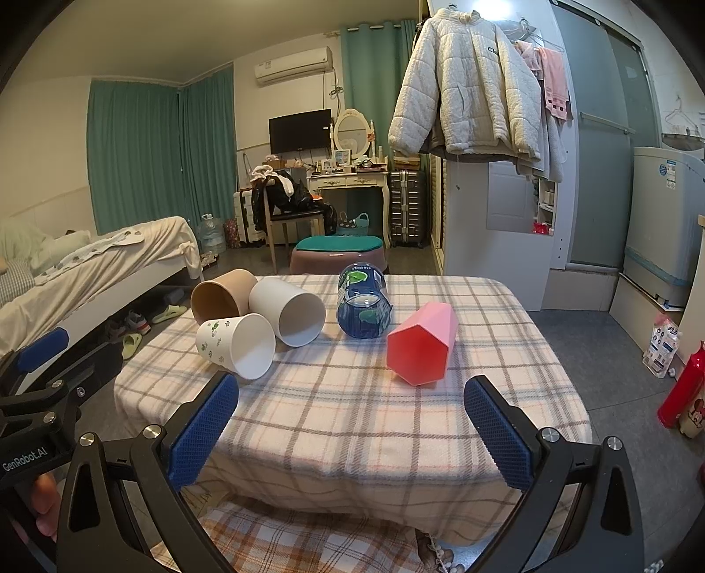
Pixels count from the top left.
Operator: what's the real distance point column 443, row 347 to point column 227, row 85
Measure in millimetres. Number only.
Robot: 3945
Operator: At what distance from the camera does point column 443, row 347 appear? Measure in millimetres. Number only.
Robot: 237
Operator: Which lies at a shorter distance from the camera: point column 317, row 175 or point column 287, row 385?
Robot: point column 287, row 385
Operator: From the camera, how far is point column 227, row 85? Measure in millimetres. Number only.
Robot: 2456
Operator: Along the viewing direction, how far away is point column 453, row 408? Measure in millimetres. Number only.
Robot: 230
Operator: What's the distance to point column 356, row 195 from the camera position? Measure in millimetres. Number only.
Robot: 2566
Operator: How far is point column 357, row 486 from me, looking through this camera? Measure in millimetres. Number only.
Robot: 186
